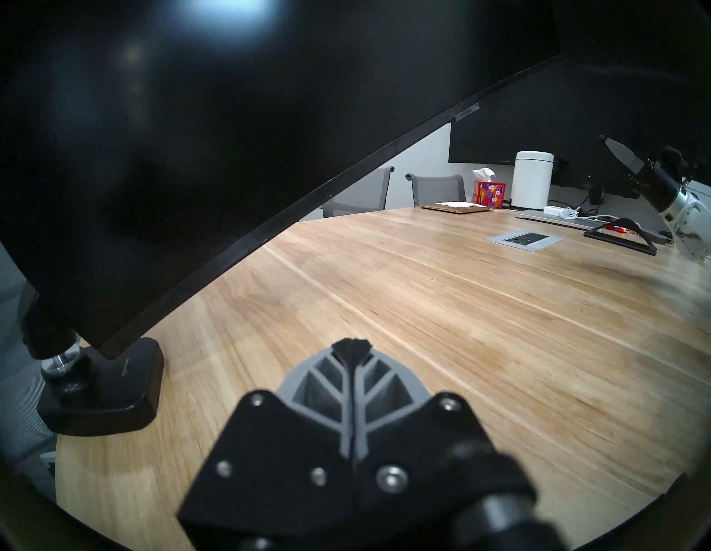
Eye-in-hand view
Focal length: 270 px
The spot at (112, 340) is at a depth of 15.6 centimeters.
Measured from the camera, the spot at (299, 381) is 9.0 centimeters away.
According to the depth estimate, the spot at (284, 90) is 17.6 centimeters from the camera.
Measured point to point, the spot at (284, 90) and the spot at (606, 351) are 38.7 centimeters apart.
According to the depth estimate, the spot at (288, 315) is 32.2 centimeters from the camera.
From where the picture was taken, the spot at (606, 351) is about 24.3 centimeters away.
